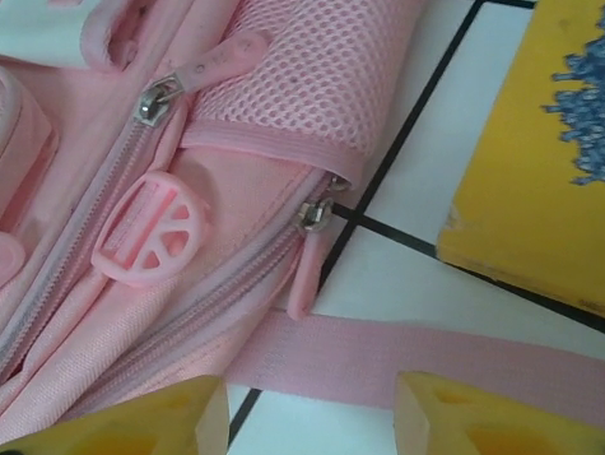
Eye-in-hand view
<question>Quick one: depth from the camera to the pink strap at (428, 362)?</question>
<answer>14.5 cm.</answer>
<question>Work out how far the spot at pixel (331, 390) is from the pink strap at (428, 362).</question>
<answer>3.0 cm.</answer>
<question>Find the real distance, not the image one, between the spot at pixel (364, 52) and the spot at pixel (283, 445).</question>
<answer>11.8 cm.</answer>
